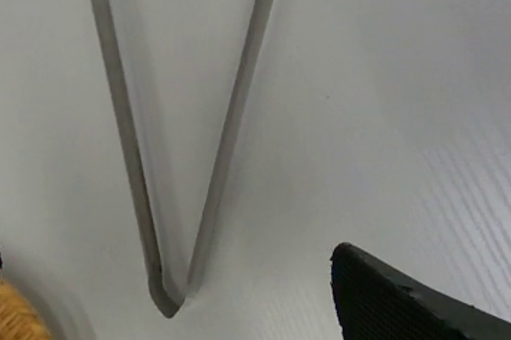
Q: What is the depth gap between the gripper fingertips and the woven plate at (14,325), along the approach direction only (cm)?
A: roughly 6.4 centimetres
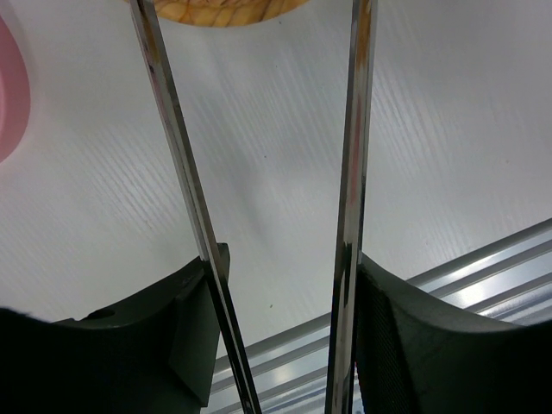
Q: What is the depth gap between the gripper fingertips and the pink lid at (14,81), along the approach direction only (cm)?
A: roughly 8.1 centimetres
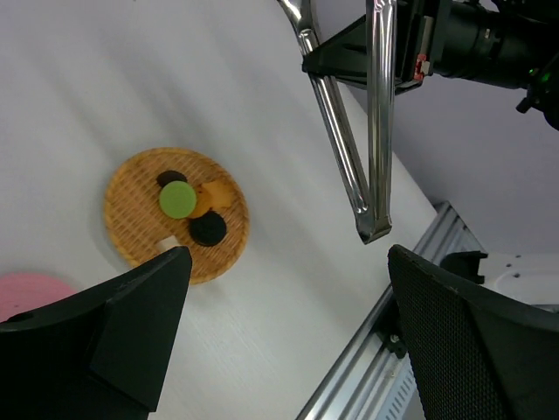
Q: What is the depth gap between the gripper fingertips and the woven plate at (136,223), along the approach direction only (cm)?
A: roughly 15.8 centimetres
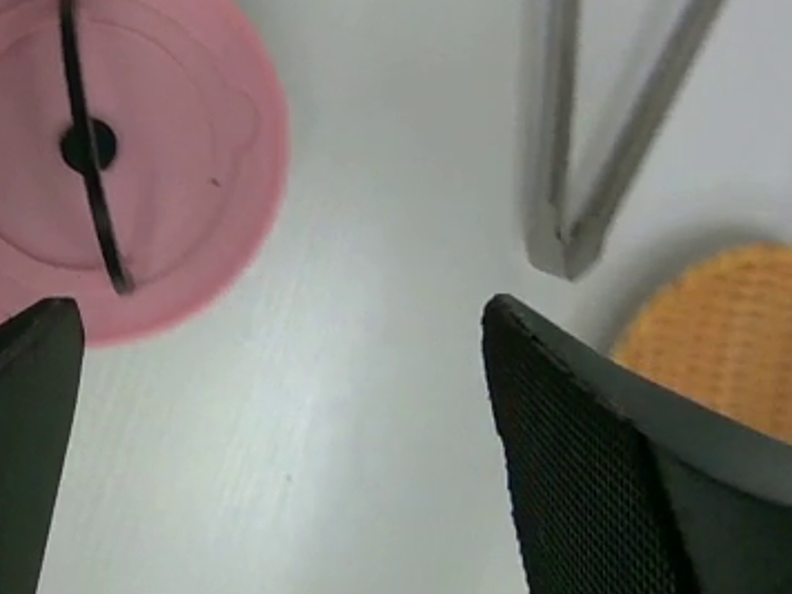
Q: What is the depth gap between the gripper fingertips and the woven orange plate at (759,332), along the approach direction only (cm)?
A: roughly 14.2 centimetres
